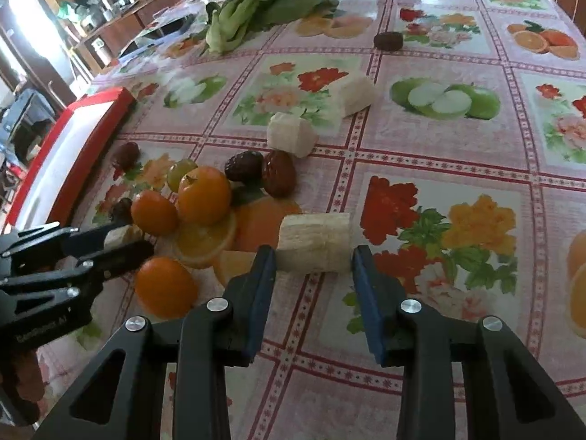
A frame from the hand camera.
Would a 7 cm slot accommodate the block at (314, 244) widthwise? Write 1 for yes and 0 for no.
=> 1
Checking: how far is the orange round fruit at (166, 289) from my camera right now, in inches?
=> Depth: 5.0 in.
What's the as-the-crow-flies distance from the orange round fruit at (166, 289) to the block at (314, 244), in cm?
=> 8.5 cm or so.
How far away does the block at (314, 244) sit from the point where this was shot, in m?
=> I'd estimate 0.122 m.
